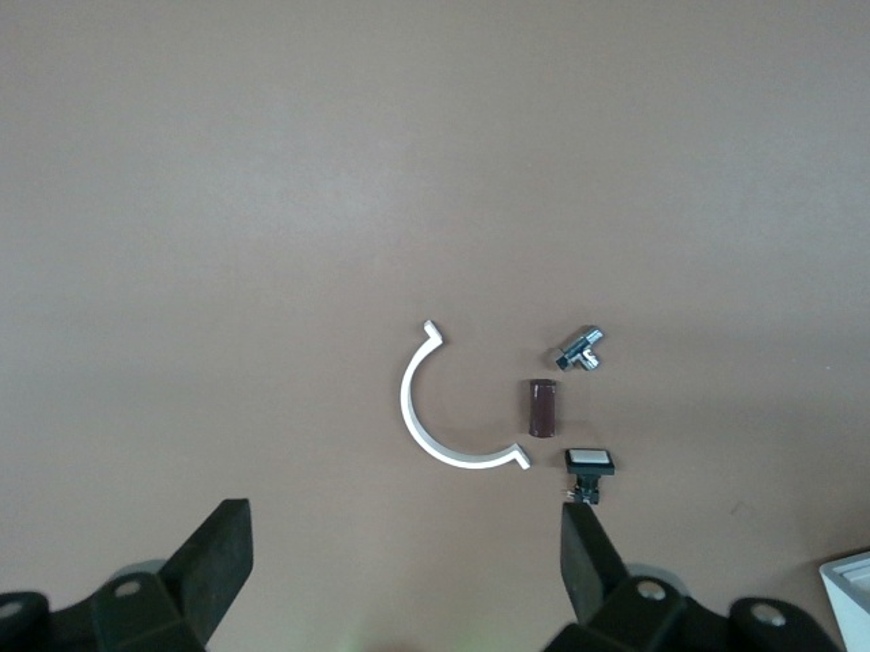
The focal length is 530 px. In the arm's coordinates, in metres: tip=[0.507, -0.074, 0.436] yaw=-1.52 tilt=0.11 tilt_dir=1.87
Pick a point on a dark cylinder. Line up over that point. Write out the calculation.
Dark cylinder: at (541, 421)
Where the gripper would land: (471, 341)
Gap right in the picture: about 0.079 m
Gap up in the picture: about -0.088 m
Picture right, in the arm's axes = (cos(yaw), sin(yaw)) = (cos(-1.52), sin(-1.52)) = (0.051, -0.999)
Picture up, in the arm's axes = (-sin(yaw), cos(yaw)) = (0.999, 0.051)
Move = gap right * picture right + gap up * picture up = 0.079 * (0.051, -0.999) + (-0.088) * (0.999, 0.051) = (-0.084, -0.083) m
Goal = tip + move = (0.507, -0.074) + (-0.084, -0.083) = (0.423, -0.157) m
Length of the move = sqrt((-0.084)^2 + (-0.083)^2) = 0.118 m
Lined up before the move (within 0.02 m)? 0.118 >= 0.02, so no
